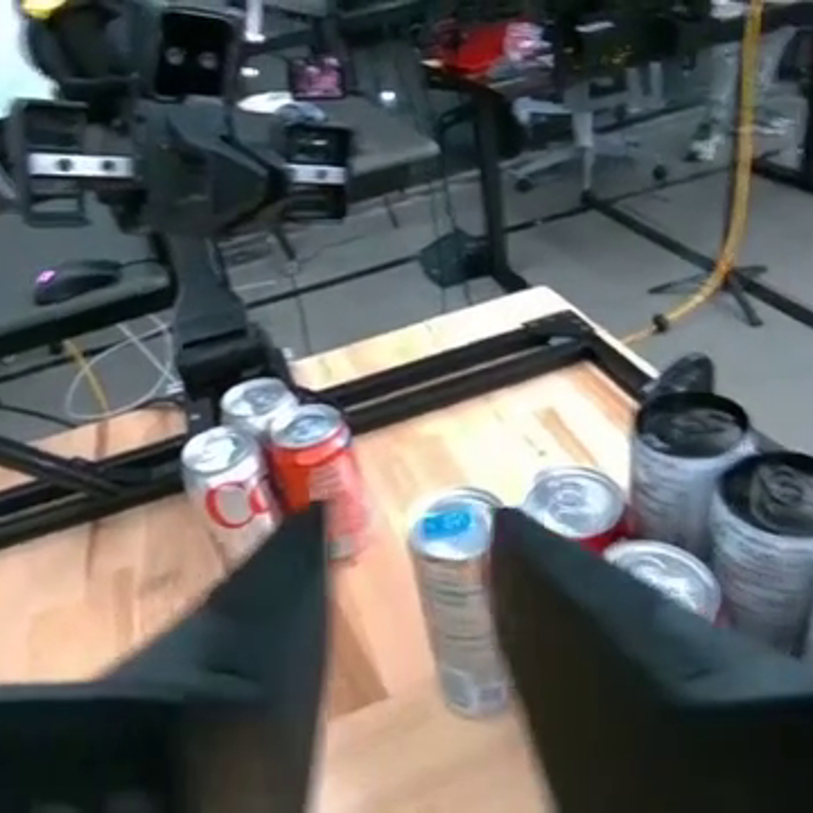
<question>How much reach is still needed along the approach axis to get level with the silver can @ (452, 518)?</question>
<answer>Roughly 230 millimeters ahead of the tips.</answer>
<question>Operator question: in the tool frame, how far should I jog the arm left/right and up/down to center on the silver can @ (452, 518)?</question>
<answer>The sideways and vertical offset from the gripper's axis to the silver can @ (452, 518) is 36 millimeters to the right and 126 millimeters down.</answer>
